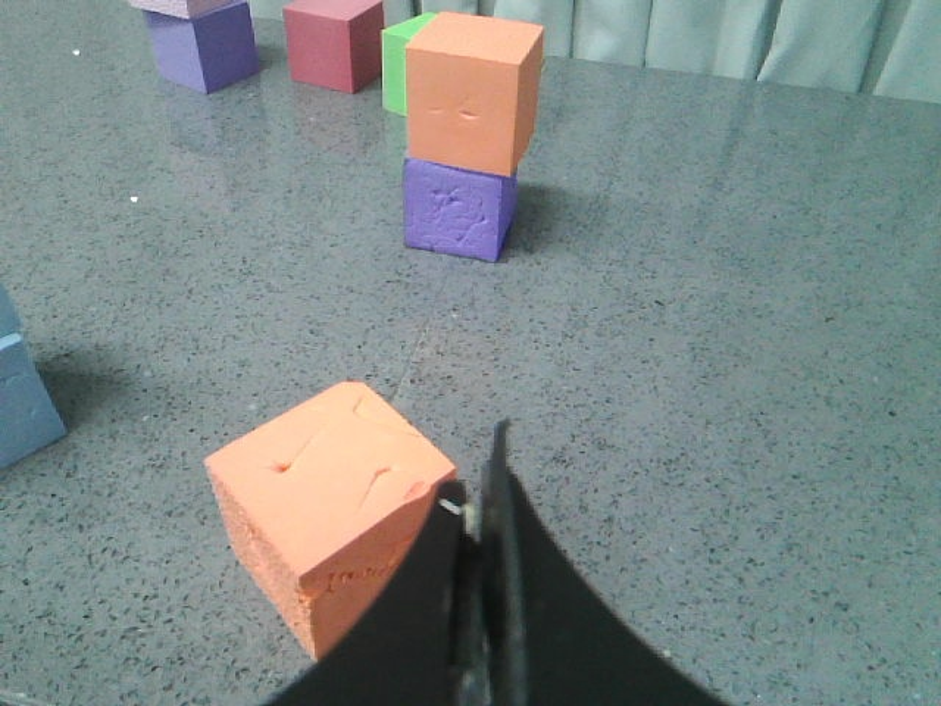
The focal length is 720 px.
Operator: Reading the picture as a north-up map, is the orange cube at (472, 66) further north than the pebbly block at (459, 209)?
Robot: Yes.
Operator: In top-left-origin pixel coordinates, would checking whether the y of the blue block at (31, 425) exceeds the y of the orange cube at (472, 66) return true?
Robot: Yes.
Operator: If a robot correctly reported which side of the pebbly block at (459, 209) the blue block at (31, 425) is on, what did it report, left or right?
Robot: Left.
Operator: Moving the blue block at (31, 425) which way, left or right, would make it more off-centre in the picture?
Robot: Left.
